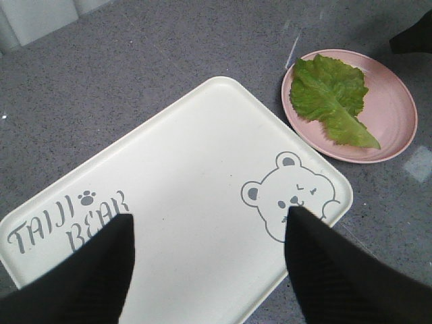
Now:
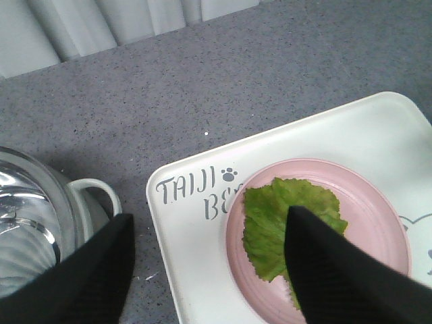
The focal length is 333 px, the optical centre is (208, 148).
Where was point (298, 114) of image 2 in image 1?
[143, 118]
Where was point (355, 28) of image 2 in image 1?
[176, 25]
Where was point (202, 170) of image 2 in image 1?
[57, 203]
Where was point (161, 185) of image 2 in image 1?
[13, 235]
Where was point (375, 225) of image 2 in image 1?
[233, 199]
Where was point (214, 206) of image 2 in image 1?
[79, 236]
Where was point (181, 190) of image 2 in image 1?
[37, 232]
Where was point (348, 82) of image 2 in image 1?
[181, 76]
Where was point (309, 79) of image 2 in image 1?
[146, 82]
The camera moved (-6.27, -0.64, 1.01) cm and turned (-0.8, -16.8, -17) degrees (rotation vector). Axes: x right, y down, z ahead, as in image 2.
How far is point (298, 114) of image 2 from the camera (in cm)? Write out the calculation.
Match in image 1: (143, 118)
Lens distortion: small
Corrected for the turn = (143, 118) rotated by (0.8, 16.8, 17) degrees = (252, 110)
Shift in x = 252 − 298 = -46 px
Pixels from centre = 252 − 208 = 44 px
Depth = (focal length × move right − pixels from centre × move ahead) ÷ shift = (333 × (-6.27) − 44 × 1.01) ÷ (-46) = (-2087.91 − 44.44) ÷ (-46) = -2132.35 ÷ (-46) = 46.4 cm
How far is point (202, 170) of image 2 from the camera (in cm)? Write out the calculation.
Match in image 1: (57, 203)
Lens distortion: small
Corrected for the turn = (57, 203) rotated by (0.8, 16.8, 17) degrees = (155, 165)
Shift in x = 155 − 202 = -47 px
Pixels from centre = 155 − 208 = -53 px
Depth = (focal length × move right − pixels from centre × move ahead) ÷ shift = (333 × (-6.27) − (-53) × 1.01) ÷ (-47) = (-2087.91 − (-53.53)) ÷ (-47) = -2034.38 ÷ (-47) = 43.3 cm
